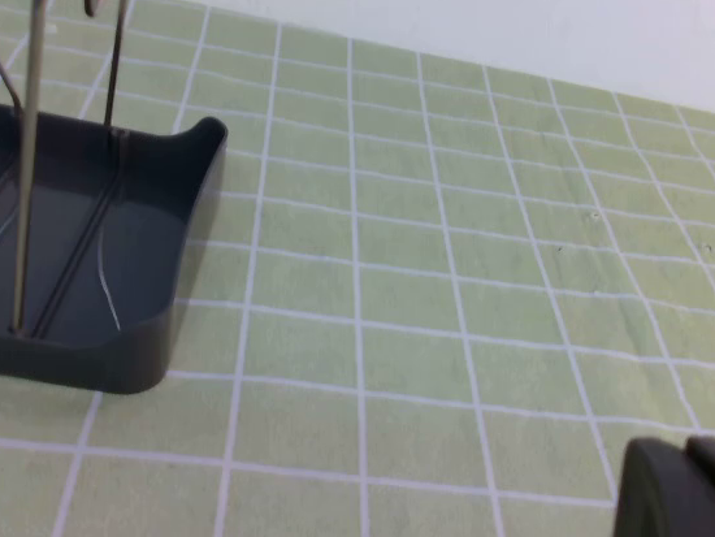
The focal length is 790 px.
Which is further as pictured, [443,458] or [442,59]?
[442,59]

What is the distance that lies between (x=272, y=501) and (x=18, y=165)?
0.22m

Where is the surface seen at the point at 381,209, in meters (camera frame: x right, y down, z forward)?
(0.013, -0.032, 0.436)

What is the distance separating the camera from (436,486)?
309 millimetres

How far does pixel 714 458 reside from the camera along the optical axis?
105 millimetres

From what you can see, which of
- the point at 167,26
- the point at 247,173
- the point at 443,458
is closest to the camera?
the point at 443,458

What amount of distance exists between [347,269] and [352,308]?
2.7cm

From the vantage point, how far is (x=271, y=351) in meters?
0.34

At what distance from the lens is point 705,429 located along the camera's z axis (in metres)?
0.37

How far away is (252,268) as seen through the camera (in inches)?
14.82

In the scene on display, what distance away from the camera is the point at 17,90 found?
437mm

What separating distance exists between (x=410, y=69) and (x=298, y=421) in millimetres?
329

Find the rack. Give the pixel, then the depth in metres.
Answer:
(76, 281), 0.345 metres

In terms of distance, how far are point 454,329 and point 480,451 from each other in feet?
0.23

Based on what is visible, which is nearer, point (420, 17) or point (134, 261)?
point (134, 261)

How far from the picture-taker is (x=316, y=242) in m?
0.40

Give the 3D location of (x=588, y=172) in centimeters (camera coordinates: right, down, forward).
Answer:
(15.2, -6.3, 52.0)

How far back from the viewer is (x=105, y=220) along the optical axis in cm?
37.8
